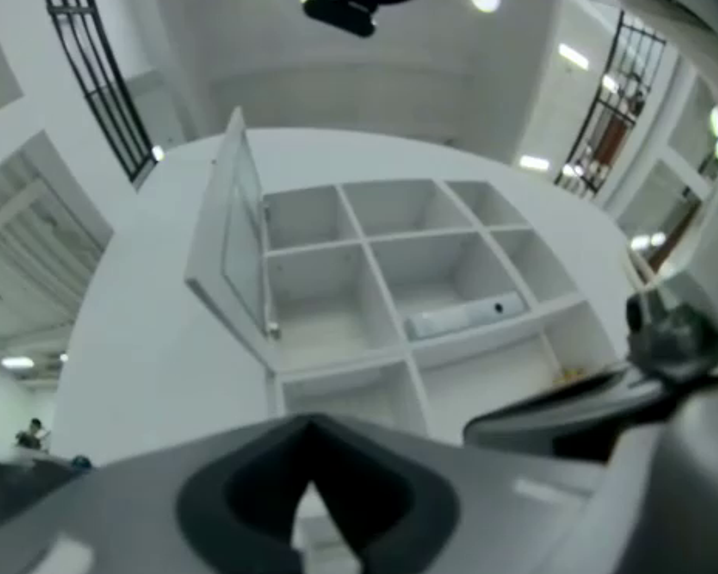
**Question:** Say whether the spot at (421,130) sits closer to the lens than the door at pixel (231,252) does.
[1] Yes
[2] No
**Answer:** 2

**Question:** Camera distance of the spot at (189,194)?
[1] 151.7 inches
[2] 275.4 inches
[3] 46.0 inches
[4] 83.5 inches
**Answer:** 3

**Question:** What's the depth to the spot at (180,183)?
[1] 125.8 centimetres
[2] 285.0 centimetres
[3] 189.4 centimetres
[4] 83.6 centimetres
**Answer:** 1

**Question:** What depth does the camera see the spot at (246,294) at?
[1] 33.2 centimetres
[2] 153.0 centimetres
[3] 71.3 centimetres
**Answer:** 1

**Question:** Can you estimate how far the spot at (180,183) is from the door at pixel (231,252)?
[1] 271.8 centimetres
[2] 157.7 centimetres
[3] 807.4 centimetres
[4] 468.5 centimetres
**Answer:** 2

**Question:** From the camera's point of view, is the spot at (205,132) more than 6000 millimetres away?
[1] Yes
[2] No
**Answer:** 2

